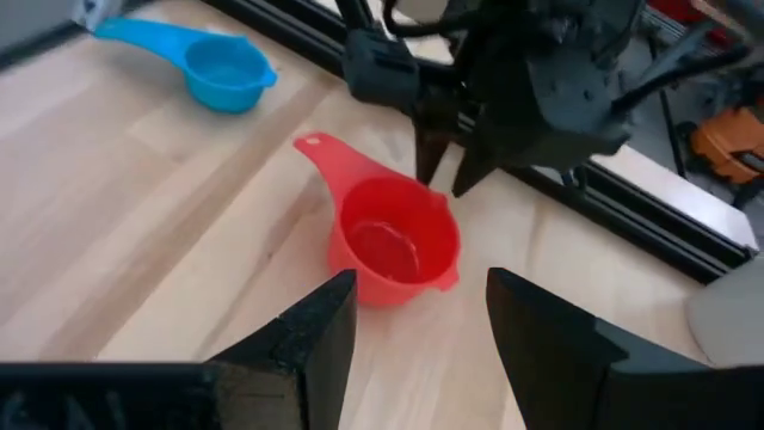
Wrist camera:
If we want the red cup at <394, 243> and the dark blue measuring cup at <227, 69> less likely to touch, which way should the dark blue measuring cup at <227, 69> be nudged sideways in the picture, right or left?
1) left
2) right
1
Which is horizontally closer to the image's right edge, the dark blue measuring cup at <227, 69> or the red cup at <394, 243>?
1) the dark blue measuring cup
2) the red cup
2
